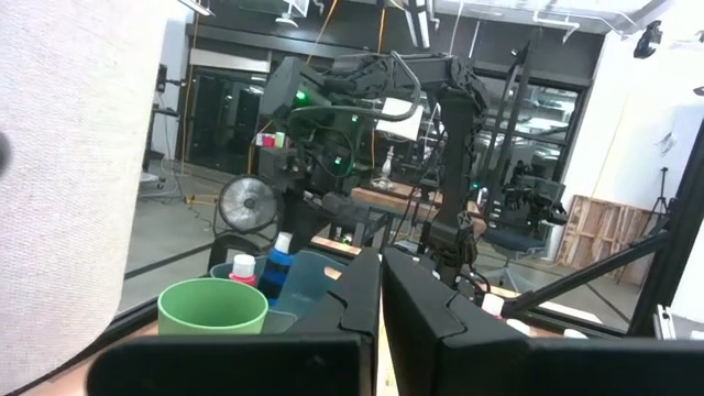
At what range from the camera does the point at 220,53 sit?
4.422 metres

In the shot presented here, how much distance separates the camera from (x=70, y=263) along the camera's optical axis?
0.419 ft

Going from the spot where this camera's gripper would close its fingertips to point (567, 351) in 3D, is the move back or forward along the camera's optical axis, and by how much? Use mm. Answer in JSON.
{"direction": "back", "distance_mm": 74}

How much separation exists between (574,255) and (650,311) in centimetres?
352.5

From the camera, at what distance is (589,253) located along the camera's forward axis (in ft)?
11.983

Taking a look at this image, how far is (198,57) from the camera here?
4.465 metres

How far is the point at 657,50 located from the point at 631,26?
0.321 m

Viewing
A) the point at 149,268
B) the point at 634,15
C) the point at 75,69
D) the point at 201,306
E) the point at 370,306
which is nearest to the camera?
the point at 370,306

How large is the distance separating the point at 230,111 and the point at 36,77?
4777mm

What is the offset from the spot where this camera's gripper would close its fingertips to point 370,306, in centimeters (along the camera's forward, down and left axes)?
(-4.2, 0.1, 0.7)

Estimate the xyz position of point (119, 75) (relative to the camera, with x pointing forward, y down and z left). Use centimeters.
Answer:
(12.4, -4.4, 8.3)

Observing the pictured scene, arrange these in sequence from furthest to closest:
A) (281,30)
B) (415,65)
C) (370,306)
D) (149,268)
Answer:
(281,30), (149,268), (415,65), (370,306)

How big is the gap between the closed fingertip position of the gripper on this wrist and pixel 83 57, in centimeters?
11.4

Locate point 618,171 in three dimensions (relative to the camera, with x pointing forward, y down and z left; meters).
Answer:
(3.525, -0.304, -2.643)

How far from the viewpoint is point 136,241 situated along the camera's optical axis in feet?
9.247

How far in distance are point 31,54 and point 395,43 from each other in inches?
172.50

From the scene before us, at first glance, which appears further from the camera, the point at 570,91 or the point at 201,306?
the point at 570,91

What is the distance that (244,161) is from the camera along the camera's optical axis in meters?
4.574

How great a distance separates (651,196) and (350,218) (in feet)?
13.938

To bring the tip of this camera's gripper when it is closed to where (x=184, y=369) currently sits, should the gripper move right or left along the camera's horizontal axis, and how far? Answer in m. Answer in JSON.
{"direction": "left", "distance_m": 0.027}

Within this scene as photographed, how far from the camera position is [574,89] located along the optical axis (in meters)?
3.650

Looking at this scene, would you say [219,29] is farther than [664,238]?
Yes

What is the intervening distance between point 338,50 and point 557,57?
237.8cm

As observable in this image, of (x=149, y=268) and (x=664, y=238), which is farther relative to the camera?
(x=149, y=268)

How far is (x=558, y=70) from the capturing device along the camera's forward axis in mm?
3663

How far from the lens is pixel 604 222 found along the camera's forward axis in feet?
11.796

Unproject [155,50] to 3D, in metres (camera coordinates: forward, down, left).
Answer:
(0.148, -0.063, 0.083)
